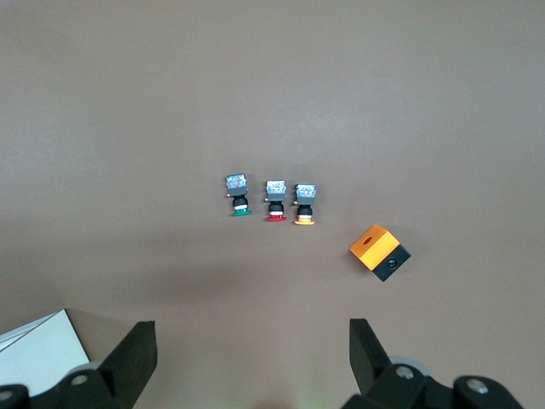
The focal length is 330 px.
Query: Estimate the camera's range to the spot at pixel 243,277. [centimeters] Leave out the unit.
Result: 66.2
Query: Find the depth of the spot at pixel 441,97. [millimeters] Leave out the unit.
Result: 630
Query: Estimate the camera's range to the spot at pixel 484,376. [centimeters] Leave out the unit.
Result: 70.1
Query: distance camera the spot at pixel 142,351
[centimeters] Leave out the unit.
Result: 13.6
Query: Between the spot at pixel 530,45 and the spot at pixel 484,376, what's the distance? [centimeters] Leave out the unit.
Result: 67.6
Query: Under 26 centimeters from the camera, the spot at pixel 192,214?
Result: no
